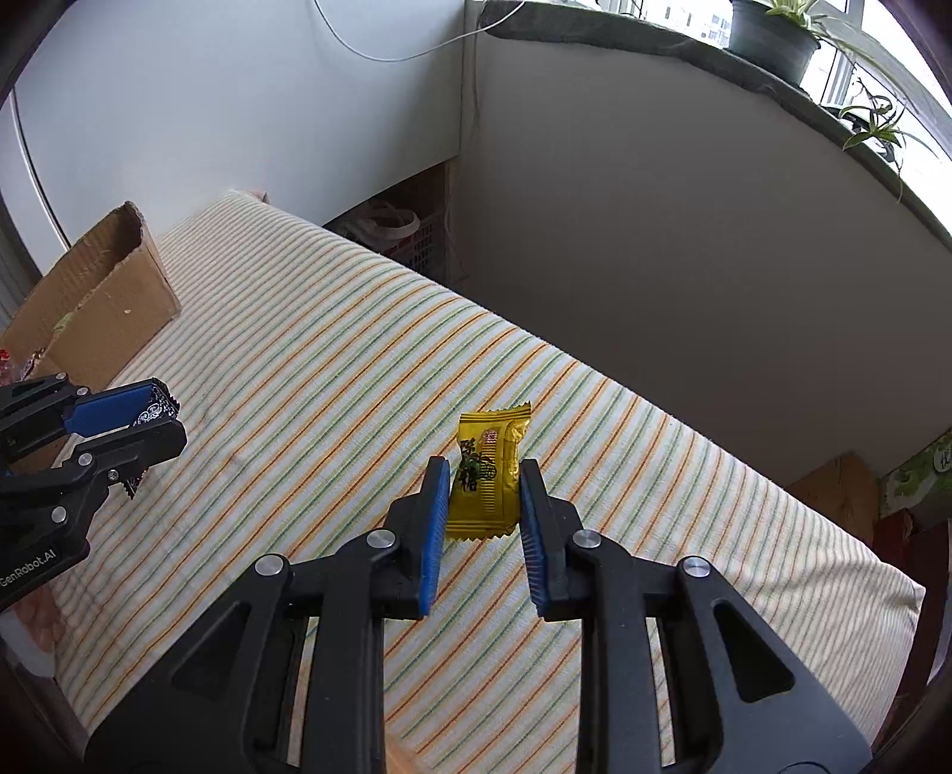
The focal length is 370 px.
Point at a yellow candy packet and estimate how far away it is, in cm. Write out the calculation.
Location: (484, 495)
Endpoints: (459, 467), (518, 473)
Apparent span = sqrt((518 - 459)**2 + (473 - 467)**2) = 59 px
True span ~ 1.8 cm
Depth = focal length * true span / apparent span = 370 * 1.8 / 59 = 11.3 cm
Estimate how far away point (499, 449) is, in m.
0.112
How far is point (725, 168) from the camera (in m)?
0.333
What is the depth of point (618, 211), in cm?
48.4
